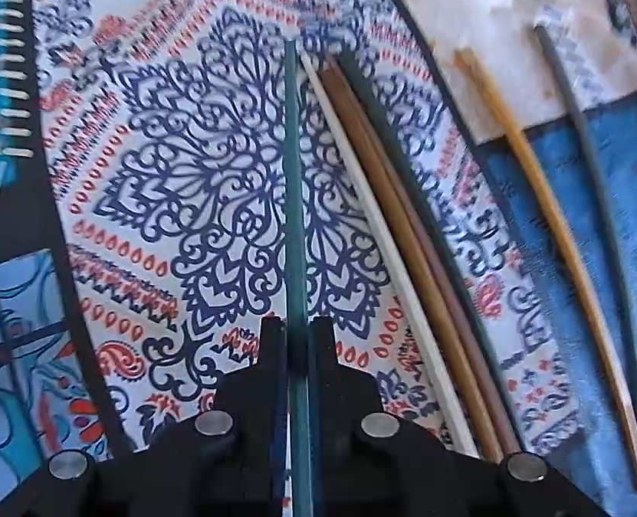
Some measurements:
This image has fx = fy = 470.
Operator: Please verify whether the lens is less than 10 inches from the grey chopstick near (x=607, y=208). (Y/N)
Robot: Y.
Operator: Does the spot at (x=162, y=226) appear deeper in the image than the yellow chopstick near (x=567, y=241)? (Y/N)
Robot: N.
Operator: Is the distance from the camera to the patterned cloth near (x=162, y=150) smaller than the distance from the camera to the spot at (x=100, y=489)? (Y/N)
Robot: N.
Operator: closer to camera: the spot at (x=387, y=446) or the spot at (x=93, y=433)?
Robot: The spot at (x=387, y=446).
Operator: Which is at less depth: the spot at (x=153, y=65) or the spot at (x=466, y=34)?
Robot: The spot at (x=153, y=65).
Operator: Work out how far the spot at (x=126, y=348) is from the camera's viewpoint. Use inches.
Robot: Approximately 5.8 inches.
